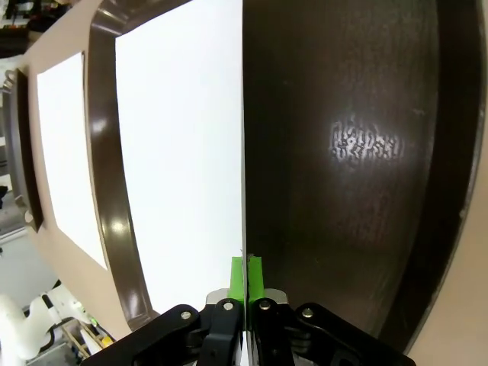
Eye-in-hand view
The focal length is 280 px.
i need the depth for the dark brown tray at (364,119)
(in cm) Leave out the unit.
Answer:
12.3
